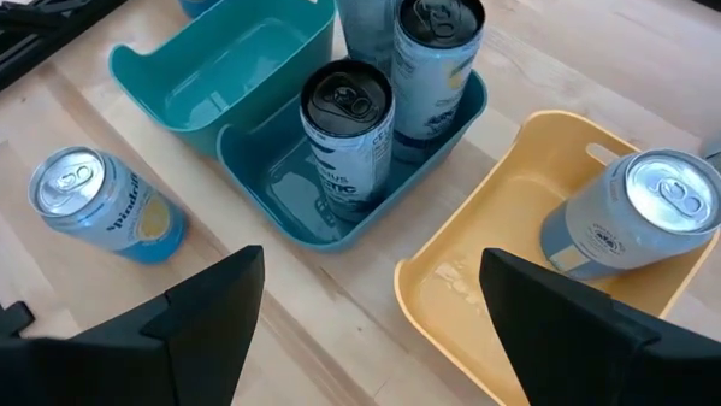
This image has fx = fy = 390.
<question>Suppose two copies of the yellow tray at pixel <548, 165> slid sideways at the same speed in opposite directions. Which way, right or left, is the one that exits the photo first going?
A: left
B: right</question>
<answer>B</answer>
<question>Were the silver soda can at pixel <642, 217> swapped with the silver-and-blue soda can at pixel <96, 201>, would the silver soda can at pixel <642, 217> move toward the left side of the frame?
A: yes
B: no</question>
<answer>A</answer>
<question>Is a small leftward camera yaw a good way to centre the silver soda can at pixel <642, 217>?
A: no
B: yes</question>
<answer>A</answer>
